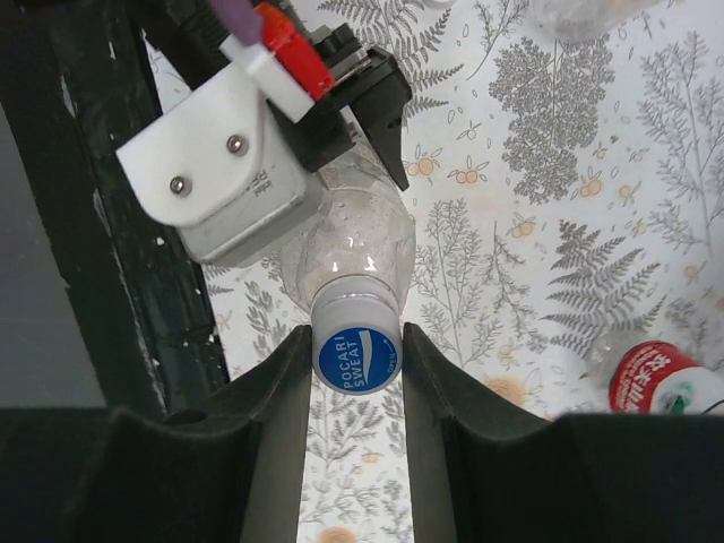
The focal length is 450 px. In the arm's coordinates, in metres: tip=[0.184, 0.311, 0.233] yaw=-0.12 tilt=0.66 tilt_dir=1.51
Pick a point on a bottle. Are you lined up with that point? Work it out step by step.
Bottle: at (345, 268)
Spot straight below the gripper: (358, 333)
Offset right in the image: about -0.006 m
Offset up in the image: about 0.016 m
Image right, in the arm's axes = (cos(yaw), sin(yaw)) = (cos(-0.12), sin(-0.12)) = (0.993, -0.120)
Image up, in the arm's axes = (-sin(yaw), cos(yaw)) = (0.120, 0.993)
Move = offset right * image right + offset up * image up = -0.006 * (0.993, -0.120) + 0.016 * (0.120, 0.993) = (-0.004, 0.017) m
Target = tip + move = (0.184, 0.311) + (-0.004, 0.017) = (0.180, 0.328) m
Length of the move = sqrt((-0.004)^2 + 0.017^2) = 0.017 m
Lined up (within 0.02 m)? 0.017 < 0.02, so yes
